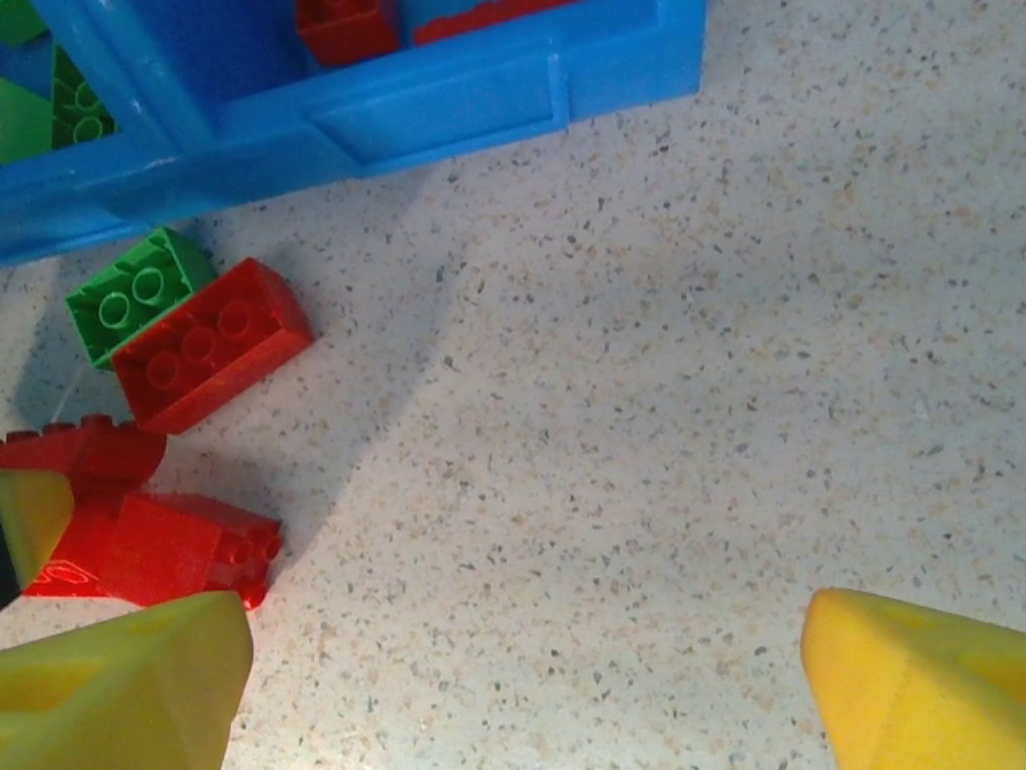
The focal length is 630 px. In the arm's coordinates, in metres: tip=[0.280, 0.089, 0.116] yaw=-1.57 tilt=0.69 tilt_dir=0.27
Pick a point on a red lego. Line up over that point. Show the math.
Red lego: pixel (244, 324)
Where the gripper would land: (597, 569)
Gap right in the picture ≈ -0.115 m
Gap up in the picture ≈ 0.082 m
Picture right, in the arm's axes = (cos(yaw), sin(yaw)) = (cos(-1.57), sin(-1.57)) = (0.001, -1.000)
Picture up, in the arm's axes = (-sin(yaw), cos(yaw)) = (1.000, 0.001)
Move = gap right × picture right + gap up × picture up = -0.115 × (0.001, -1.000) + 0.082 × (1.000, 0.001) = (0.082, 0.115) m
New position = tip + move = (0.280, 0.089) + (0.082, 0.115) = (0.362, 0.204) m
Distance to move = √(0.082² + 0.115²) = 0.141 m
Already lined up (within 0.02 m)? 0.141 ≥ 0.02, so no
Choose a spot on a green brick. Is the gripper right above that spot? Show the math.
Green brick: pixel (162, 271)
Where the gripper would land: (597, 569)
Gap right in the picture ≈ -0.149 m
Gap up in the picture ≈ 0.104 m
Picture right, in the arm's axes = (cos(yaw), sin(yaw)) = (cos(-1.57), sin(-1.57)) = (0.001, -1.000)
Picture up, in the arm's axes = (-sin(yaw), cos(yaw)) = (1.000, 0.001)
Move = gap right × picture right + gap up × picture up = -0.149 × (0.001, -1.000) + 0.104 × (1.000, 0.001) = (0.104, 0.149) m
New position = tip + move = (0.280, 0.089) + (0.104, 0.149) = (0.384, 0.238) m
Distance to move = √(0.104² + 0.149²) = 0.182 m
Lined up (within 0.02 m)? 0.182 ≥ 0.02, so no
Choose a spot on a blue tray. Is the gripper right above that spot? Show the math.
Blue tray: pixel (230, 116)
Where the gripper would land: (597, 569)
Gap right in the picture ≈ -0.097 m
Gap up in the picture ≈ 0.133 m
Picture right, in the arm's axes = (cos(yaw), sin(yaw)) = (cos(-1.57), sin(-1.57)) = (0.001, -1.000)
Picture up, in the arm's axes = (-sin(yaw), cos(yaw)) = (1.000, 0.001)
Move = gap right × picture right + gap up × picture up = -0.097 × (0.001, -1.000) + 0.133 × (1.000, 0.001) = (0.133, 0.097) m
New position = tip + move = (0.280, 0.089) + (0.133, 0.097) = (0.413, 0.186) m
Distance to move = √(0.133² + 0.097²) = 0.165 m
Lined up (within 0.02 m)? 0.165 ≥ 0.02, so no
